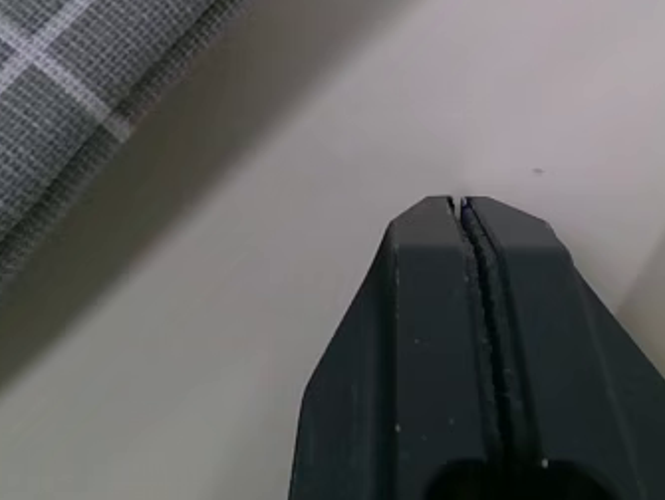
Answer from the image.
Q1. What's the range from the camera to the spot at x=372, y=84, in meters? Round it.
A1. The camera is 0.11m from the spot at x=372, y=84.

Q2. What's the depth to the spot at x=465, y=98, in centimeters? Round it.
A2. 11cm.

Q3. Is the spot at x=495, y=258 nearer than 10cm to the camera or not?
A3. Yes

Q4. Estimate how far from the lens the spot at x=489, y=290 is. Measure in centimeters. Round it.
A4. Approximately 7cm.

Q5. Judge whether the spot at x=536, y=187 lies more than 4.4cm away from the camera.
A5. Yes

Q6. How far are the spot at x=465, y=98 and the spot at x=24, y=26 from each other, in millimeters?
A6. Just about 58mm.

